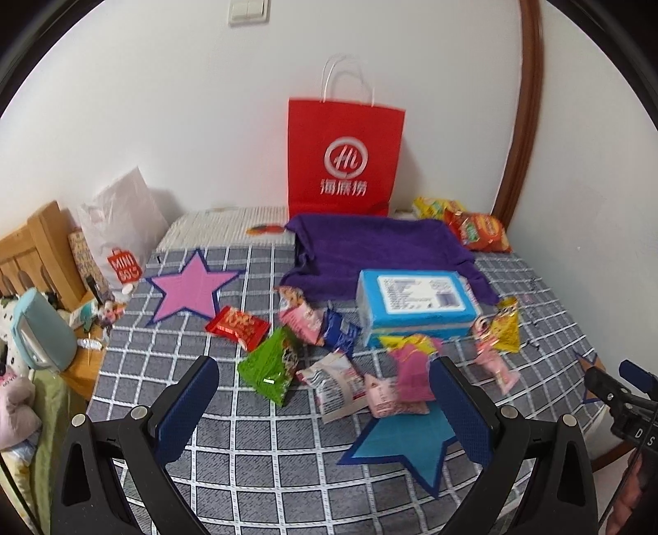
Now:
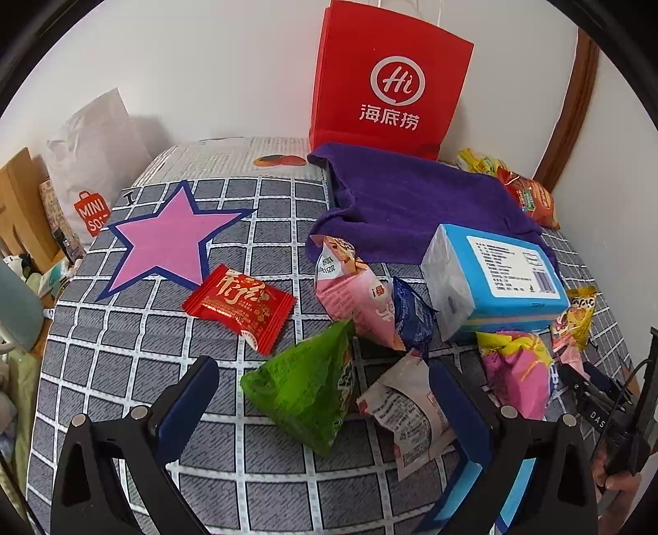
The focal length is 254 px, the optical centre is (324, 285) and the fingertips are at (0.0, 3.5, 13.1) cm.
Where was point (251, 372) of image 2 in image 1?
[242, 361]
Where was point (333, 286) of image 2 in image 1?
[286, 314]
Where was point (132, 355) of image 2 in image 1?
[172, 357]
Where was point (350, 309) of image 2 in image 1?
[293, 325]
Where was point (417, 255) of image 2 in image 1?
[353, 293]
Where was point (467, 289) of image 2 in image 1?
[369, 310]
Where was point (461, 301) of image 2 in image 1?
[368, 319]
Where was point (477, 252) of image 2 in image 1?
[382, 286]
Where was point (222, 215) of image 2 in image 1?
[225, 274]
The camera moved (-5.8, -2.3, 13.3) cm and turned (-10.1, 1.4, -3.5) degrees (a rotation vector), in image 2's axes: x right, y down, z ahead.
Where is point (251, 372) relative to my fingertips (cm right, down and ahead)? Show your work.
In image 1: (242, 361)
Lens distortion: small
Corrected for the turn = (242, 361) rotated by (10.1, -1.4, 3.5) degrees = (235, 310)
Shift in y = 310 - 372 = -62 px
Pixels from centre = 310 - 285 = 25 px
Depth = (focal length * move down - pixels from centre * move ahead) / shift = (254 * (-2.3) - 25 * 13.3) / (-62) = (-584.2 - 332.5) / (-62) = -916.7 / (-62) = 14.8 cm
Right of the camera ≈ -4.6 cm
Down from the camera ≈ 5.4 cm
From the fingertips = (right, down, depth) - fingertips = (-4.6, 5.4, 14.8) - (0.0, 3.5, 13.1) = (-4.6, 1.9, 1.7) cm
Between the fingers? no
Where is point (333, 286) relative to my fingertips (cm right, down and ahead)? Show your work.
In image 1: (286, 314)
Lens distortion: small
Corrected for the turn = (286, 314) rotated by (10.1, -1.4, 3.5) degrees = (279, 267)
Shift in x = 279 - 333 = -54 px
Pixels from centre = 279 - 324 = -45 px
Depth = (focal length * move right - pixels from centre * move ahead) / shift = (254 * (-5.8) - (-45) * 13.3) / (-54) = (-1473.2 - (-598.5)) / (-54) = -874.7 / (-54) = 16.2 cm
Right of the camera = (x - centre x) * depth / focal length = (333 - 324) * 16.2 / 254 = 0.6 cm
Down from the camera = (y - centre y) * depth / focal length = (286 - 285) * 16.2 / 254 = 0.1 cm
From the fingertips = (right, down, depth) - fingertips = (0.6, 0.1, 16.2) - (0.0, 3.5, 13.1) = (0.6, -3.4, 3.1) cm
Between the fingers? no
